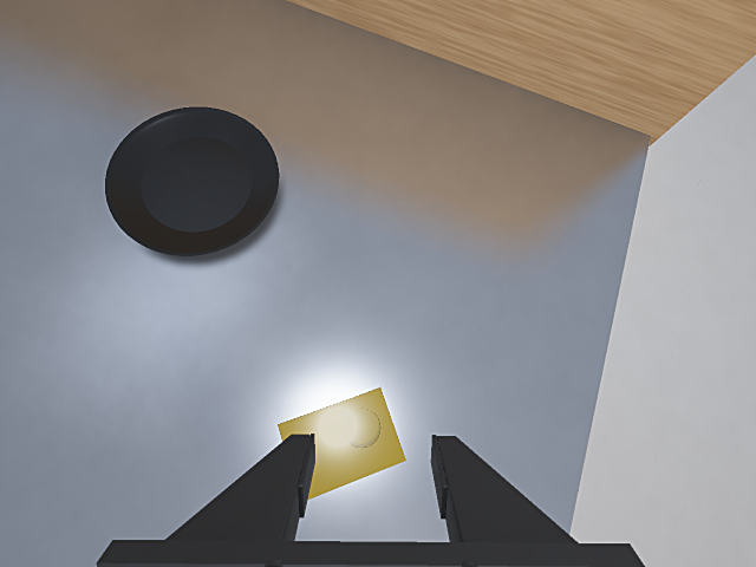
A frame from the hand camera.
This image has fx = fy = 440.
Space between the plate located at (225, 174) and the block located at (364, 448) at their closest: 19.7 centimeters
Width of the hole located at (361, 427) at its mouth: 3.8 centimeters
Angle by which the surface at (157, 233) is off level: 21 deg
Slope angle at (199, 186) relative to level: 0 deg
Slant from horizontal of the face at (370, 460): 0 deg
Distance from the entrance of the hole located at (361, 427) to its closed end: 0.5 centimeters
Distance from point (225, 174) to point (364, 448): 35.0 centimeters
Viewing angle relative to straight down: 18 deg
